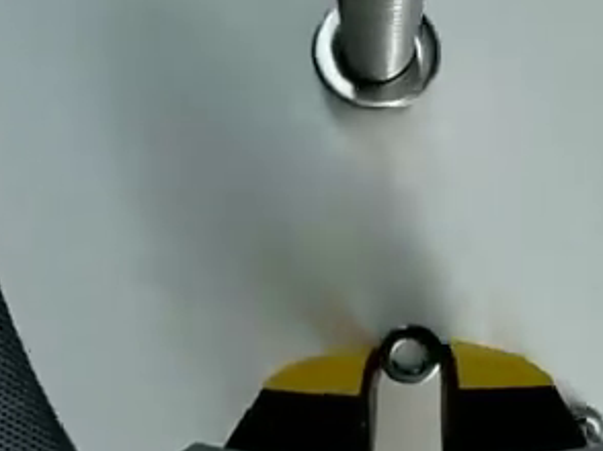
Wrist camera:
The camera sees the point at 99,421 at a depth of 13.3 centimeters.
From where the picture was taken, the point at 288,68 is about 12.6 centimeters away.
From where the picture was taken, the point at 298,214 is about 12.4 centimeters away.
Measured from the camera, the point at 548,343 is 11.2 centimeters away.
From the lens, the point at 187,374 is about 12.8 centimeters away.
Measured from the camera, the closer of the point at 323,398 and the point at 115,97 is the point at 323,398.
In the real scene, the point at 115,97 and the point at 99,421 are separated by 11.2 centimeters, point to point.
